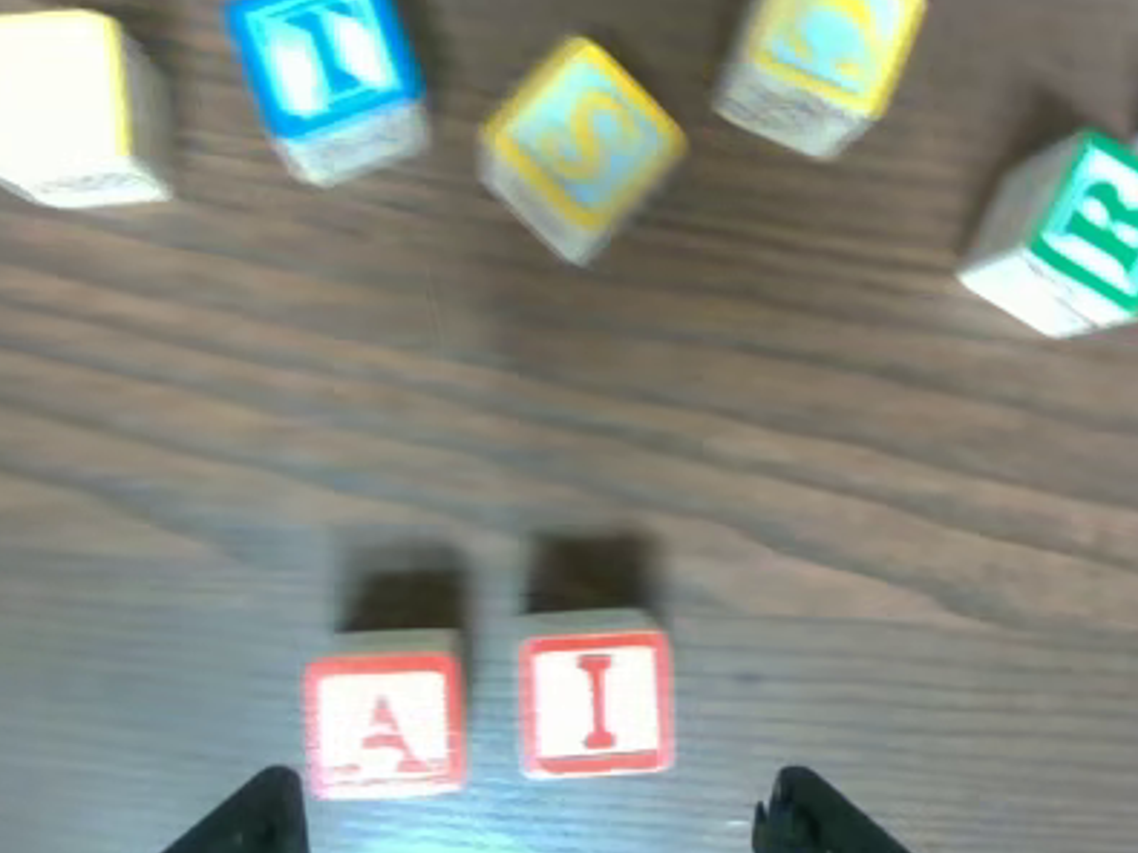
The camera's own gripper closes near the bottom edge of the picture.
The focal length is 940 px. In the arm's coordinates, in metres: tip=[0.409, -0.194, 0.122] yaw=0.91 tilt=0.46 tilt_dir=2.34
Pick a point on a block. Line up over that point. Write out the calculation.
Block: pixel (580, 142)
Going straight down, the gripper lands at: (483, 630)
Error right in the picture ≈ 0.017 m
Error up in the picture ≈ 0.105 m
Picture right, in the arm's axes = (cos(yaw), sin(yaw)) = (cos(0.91), sin(0.91)) = (0.614, 0.790)
Picture up, in the arm's axes = (-sin(yaw), cos(yaw)) = (-0.790, 0.614)
Move = error right × picture right + error up × picture up = 0.017 × (0.614, 0.790) + 0.105 × (-0.790, 0.614) = (-0.073, 0.078) m
Goal = tip + move = (0.409, -0.194) + (-0.073, 0.078) = (0.336, -0.116) m
Length of the move = √((-0.073)² + 0.078²) = 0.107 m
Lined up before moving (within 0.02 m)? 0.107 ≥ 0.02, so no
